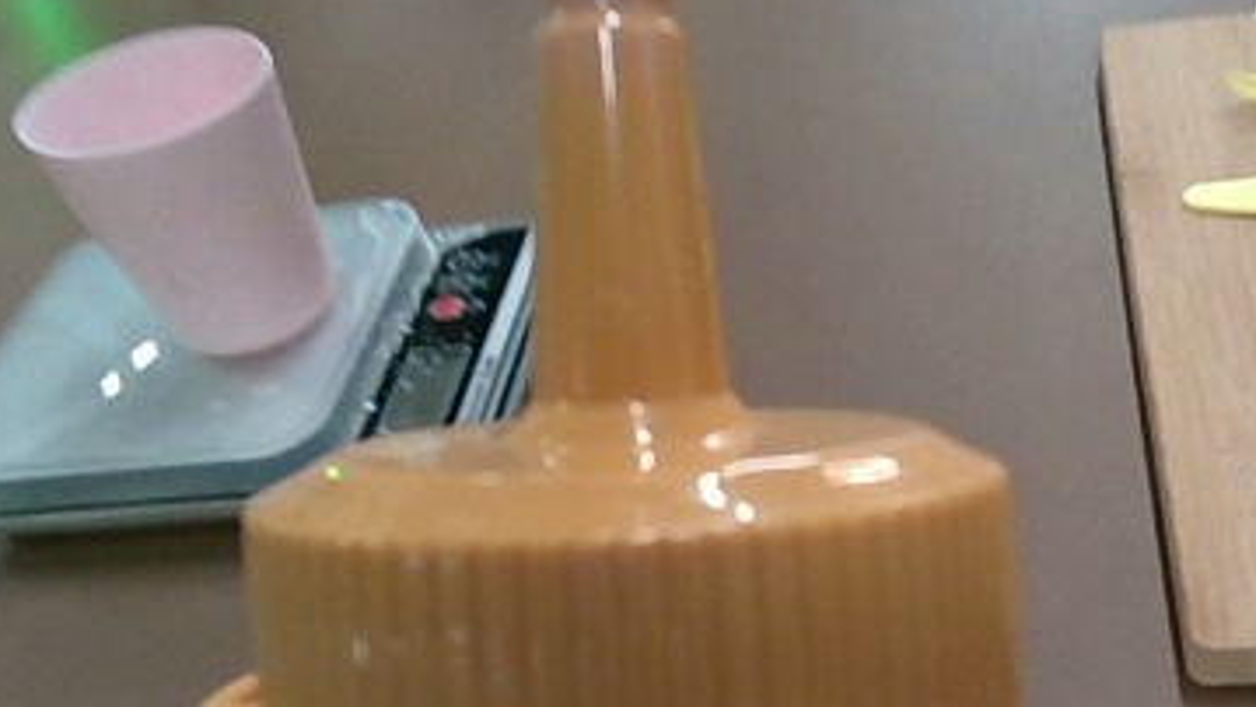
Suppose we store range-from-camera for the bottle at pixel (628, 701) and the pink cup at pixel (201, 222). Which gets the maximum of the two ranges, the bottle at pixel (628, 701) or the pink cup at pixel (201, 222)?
the pink cup
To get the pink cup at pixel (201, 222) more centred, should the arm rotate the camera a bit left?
yes
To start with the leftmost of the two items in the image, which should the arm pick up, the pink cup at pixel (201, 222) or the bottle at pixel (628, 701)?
the pink cup
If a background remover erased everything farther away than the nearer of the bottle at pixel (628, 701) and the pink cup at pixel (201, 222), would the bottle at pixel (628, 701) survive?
yes
